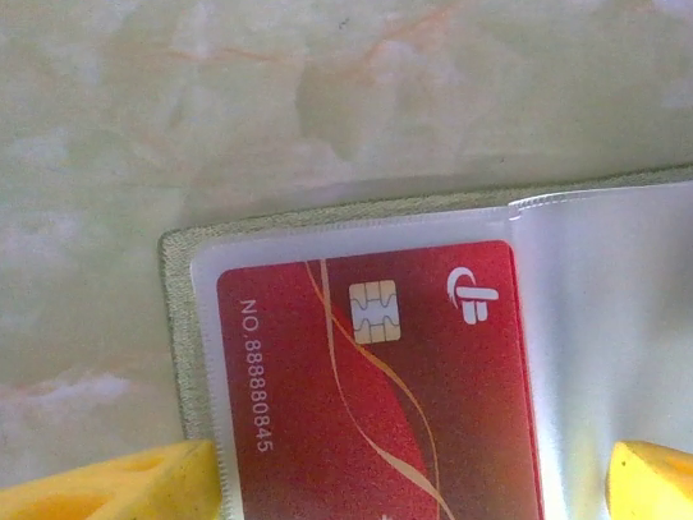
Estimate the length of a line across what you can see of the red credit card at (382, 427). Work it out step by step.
Actual size: about 5.7 cm
Edge pixels: (235, 444), (528, 411)
Size in the image = sqrt((528 - 235)^2 + (444 - 411)^2) = 295 px
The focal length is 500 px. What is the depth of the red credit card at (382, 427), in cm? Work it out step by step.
Distance from the camera = focal length * actual size / size in the image = 500 * 5.7 / 295 = 9.7 cm
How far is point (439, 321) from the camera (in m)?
0.098
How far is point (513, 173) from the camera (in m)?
0.107
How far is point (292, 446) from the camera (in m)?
0.095
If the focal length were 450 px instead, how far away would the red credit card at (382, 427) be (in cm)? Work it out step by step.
Distance from the camera = focal length * actual size / size in the image = 450 * 5.7 / 295 = 8.7 cm
